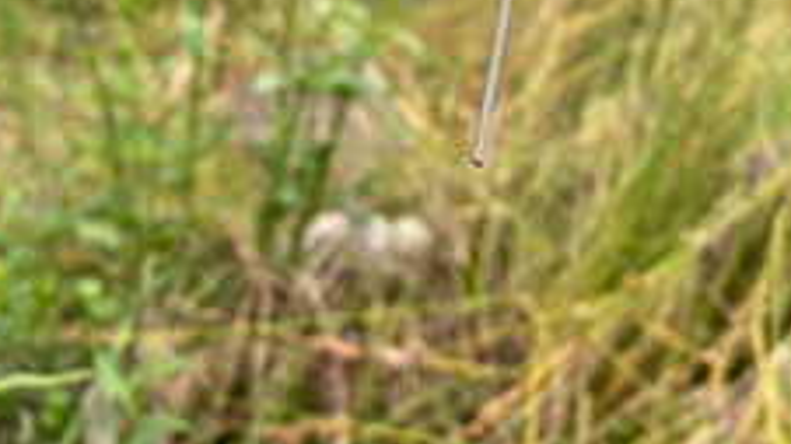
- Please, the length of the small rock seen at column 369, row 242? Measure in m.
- Approx. 0.19 metres
